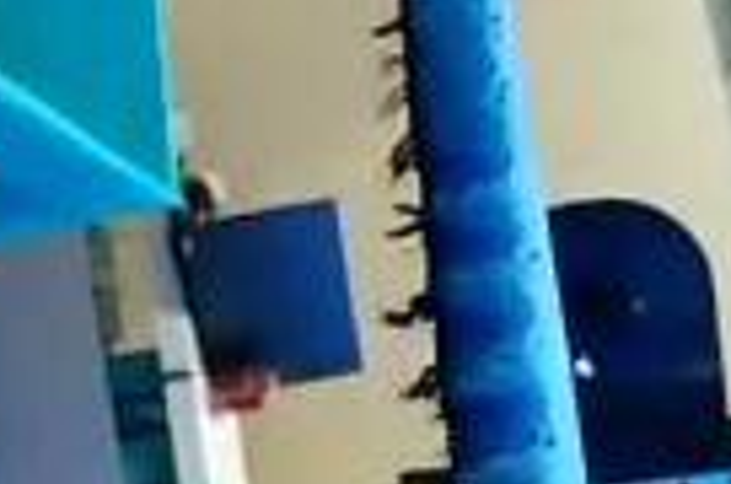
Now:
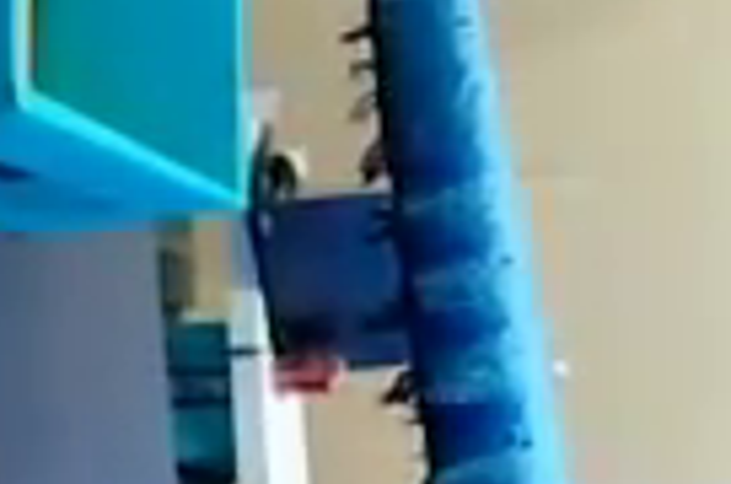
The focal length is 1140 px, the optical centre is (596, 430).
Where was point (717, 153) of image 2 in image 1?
[626, 145]
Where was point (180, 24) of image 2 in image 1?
[106, 36]
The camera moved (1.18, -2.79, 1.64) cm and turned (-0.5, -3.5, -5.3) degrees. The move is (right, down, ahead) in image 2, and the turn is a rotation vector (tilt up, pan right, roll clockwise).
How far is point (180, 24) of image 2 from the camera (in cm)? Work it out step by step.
Same point in image 1: (106, 36)
Lens distortion: too large to triangulate
Depth ≈ 62.4 cm
